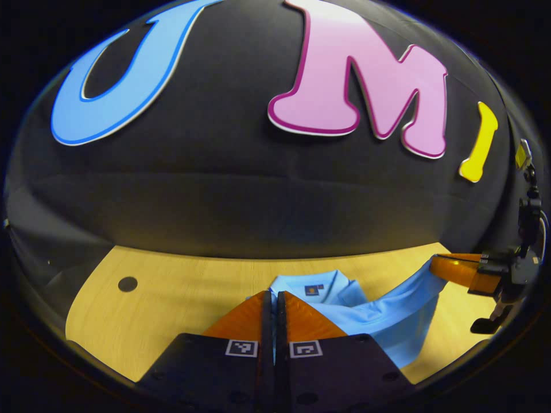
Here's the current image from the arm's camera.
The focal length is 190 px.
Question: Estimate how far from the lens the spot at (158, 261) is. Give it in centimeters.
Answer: 36.6

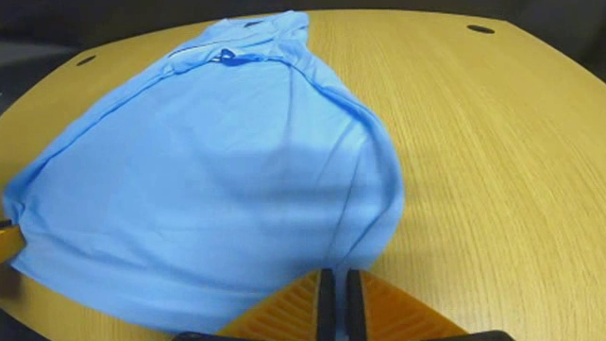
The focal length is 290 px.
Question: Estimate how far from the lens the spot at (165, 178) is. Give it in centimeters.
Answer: 21.5

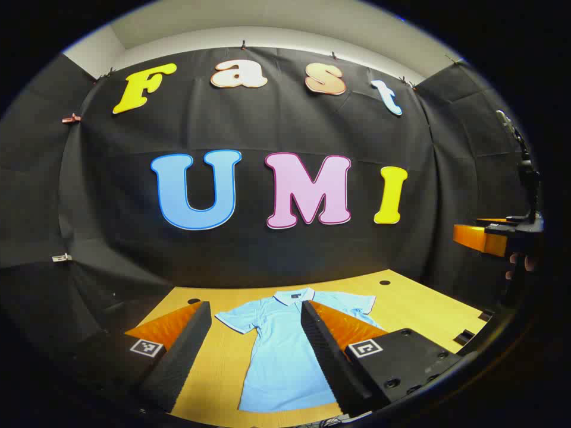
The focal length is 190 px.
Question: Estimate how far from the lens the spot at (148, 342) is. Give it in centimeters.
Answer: 5.8

